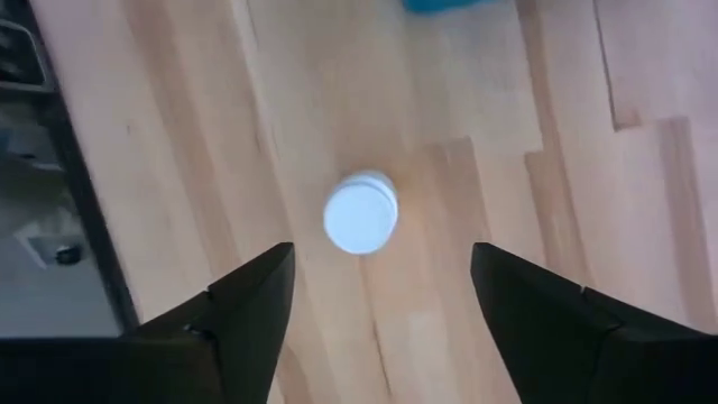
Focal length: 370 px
How far is the fingertip position from the round white cap, in cm? A rough figure will do. Answer: Something like 8 centimetres.
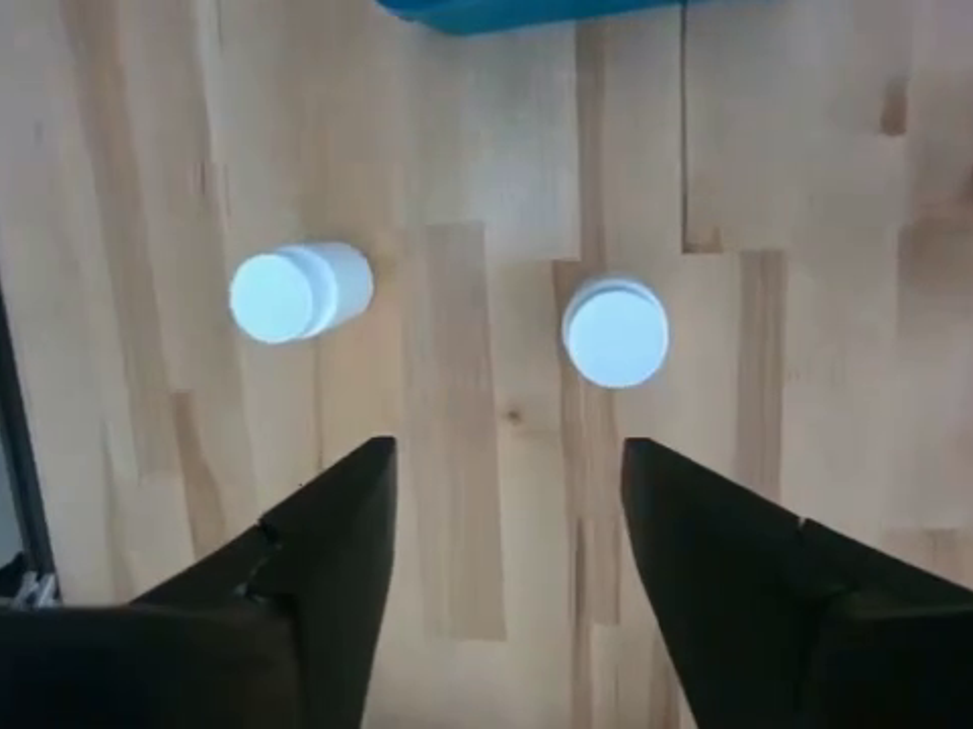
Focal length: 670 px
How far is the fingertip position from the round white cap seen at (615, 325), in cm? A rough figure will do. Answer: Something like 14 centimetres.
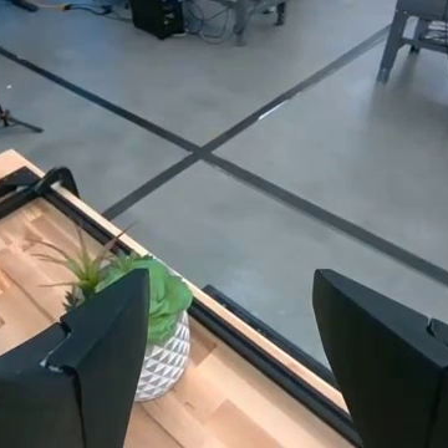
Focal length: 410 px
How far is the fingertip position from the plant pot seen at (167, 356), in cm? A rough figure will do. Answer: Something like 36 centimetres.
